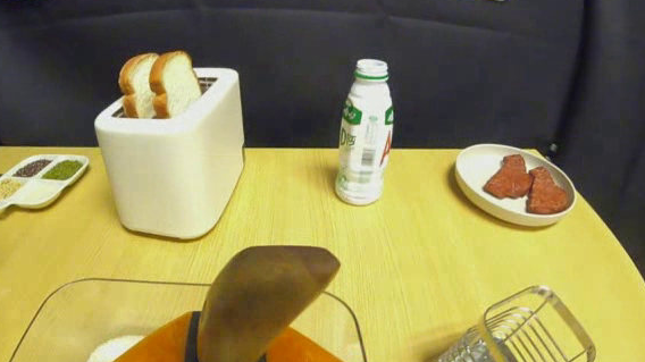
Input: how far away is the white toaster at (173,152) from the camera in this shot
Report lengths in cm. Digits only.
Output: 33.9
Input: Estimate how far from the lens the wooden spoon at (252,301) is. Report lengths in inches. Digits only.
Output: 3.5
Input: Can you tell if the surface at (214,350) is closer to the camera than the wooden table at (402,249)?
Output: yep
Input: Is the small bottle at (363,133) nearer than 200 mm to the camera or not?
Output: nope
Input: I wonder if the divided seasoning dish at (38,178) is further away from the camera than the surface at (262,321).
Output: yep
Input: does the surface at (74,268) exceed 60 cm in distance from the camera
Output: nope
